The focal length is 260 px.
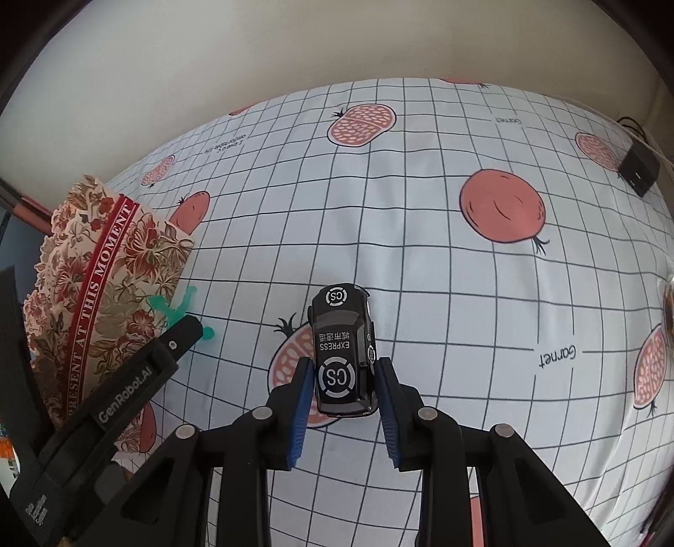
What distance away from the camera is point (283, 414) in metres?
0.076

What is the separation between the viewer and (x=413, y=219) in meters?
0.160

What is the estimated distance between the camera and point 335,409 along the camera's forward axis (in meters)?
0.107

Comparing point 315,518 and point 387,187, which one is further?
point 387,187

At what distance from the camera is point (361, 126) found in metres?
0.200

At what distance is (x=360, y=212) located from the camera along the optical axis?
17.1 cm

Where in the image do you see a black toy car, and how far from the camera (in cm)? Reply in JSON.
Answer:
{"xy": [343, 353], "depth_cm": 11.1}

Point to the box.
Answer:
[105,295]

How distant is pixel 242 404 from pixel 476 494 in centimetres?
15.9

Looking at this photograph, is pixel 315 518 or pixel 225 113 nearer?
pixel 315 518

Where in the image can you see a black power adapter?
(638, 168)

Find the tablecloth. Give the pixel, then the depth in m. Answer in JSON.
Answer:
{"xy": [421, 211], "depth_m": 0.160}

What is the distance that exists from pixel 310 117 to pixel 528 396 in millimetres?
305

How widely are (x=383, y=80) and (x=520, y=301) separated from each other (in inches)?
10.76

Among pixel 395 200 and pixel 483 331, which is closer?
pixel 483 331

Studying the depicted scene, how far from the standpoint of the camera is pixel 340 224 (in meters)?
0.173

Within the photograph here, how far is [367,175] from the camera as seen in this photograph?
181mm

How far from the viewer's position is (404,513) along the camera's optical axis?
108 millimetres

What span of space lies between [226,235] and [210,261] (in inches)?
1.00

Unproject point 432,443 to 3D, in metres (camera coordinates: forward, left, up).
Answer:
(0.062, -0.026, -0.042)

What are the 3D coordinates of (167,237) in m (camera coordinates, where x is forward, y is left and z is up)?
(0.180, 0.148, 0.050)
